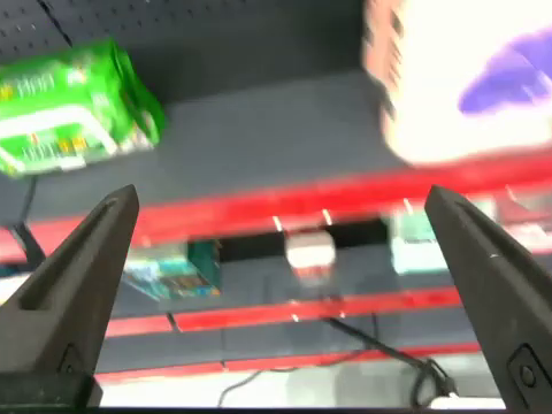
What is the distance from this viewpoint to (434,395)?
1021 mm

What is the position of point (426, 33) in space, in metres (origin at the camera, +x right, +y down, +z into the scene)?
(0.097, -0.112, 0.251)

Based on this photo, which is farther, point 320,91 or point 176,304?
point 176,304

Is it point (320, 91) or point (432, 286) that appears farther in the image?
point (432, 286)

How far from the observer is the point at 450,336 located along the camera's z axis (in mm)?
966

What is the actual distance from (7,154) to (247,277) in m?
0.463

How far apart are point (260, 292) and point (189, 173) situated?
1.285 feet

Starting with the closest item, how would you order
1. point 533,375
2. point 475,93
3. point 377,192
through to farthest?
point 533,375
point 475,93
point 377,192

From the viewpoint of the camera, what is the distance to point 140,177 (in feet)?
1.281

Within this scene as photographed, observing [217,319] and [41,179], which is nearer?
[41,179]

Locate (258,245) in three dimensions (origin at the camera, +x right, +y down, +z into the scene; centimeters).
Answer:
(-3.6, 7.9, 76.7)

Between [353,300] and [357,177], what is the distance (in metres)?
0.395

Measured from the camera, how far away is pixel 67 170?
414 millimetres

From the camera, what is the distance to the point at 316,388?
1.077 meters

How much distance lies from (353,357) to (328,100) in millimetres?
798

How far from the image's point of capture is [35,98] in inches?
13.16

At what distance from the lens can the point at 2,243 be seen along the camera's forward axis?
39.9 centimetres

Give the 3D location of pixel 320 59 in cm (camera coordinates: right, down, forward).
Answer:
(5.1, -17.0, 43.9)

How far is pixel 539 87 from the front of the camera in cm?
29.4

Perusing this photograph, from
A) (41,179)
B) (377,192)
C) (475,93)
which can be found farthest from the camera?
(41,179)

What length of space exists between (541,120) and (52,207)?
1.532ft

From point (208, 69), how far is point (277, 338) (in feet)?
2.473

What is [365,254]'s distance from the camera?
0.730m
